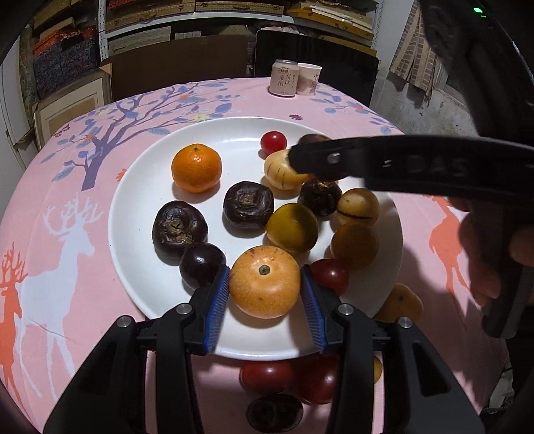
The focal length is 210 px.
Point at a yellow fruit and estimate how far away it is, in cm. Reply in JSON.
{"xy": [264, 287], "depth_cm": 10.2}
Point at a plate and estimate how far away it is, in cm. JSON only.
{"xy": [134, 214], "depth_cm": 14.8}
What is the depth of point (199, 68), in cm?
91.6
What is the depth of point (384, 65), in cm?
108.1
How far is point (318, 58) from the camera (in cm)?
99.5
